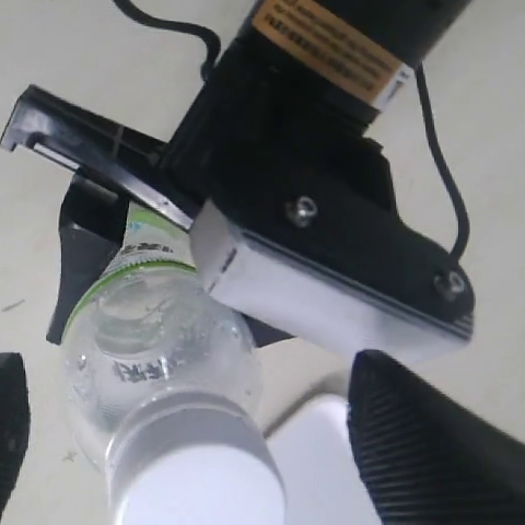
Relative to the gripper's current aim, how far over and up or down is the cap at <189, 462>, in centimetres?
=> The move is 0.1 cm to the left and 1.1 cm down.
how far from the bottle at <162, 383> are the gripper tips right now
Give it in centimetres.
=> It measures 2.2 cm.
